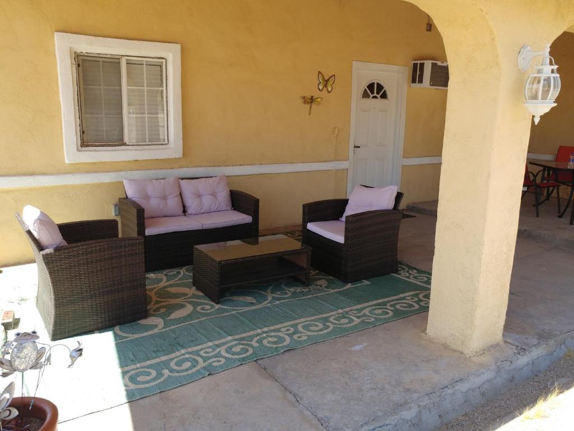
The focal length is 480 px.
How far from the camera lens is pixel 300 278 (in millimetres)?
4945

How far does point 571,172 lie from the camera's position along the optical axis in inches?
285

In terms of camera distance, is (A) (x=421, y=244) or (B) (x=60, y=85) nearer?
(B) (x=60, y=85)

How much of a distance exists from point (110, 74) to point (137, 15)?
0.72 meters

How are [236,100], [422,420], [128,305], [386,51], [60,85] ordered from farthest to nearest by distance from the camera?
[386,51] → [236,100] → [60,85] → [128,305] → [422,420]

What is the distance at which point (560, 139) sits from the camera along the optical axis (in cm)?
909

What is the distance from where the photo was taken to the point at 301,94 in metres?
6.98

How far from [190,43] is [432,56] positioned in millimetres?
4505

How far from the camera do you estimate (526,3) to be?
3045mm

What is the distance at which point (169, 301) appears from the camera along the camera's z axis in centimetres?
442

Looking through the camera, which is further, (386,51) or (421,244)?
(386,51)

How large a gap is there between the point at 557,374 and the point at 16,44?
226 inches

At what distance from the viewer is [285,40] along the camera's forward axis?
6.66 meters

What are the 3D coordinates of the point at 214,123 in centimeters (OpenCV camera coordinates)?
(-94, -120, 631)

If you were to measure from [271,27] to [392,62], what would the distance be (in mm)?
2383

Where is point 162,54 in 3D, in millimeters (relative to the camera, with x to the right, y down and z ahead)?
(-1475, -1908, 5750)

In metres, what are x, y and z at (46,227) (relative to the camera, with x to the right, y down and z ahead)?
(-1.79, 0.09, 3.62)

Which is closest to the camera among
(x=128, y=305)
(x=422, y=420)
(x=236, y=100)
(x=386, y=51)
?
(x=422, y=420)

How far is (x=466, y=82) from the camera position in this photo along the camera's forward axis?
3271 millimetres

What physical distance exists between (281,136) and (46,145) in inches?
120

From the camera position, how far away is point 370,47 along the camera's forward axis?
24.8ft

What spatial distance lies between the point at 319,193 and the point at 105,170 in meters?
3.20

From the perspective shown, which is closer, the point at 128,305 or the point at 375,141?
the point at 128,305
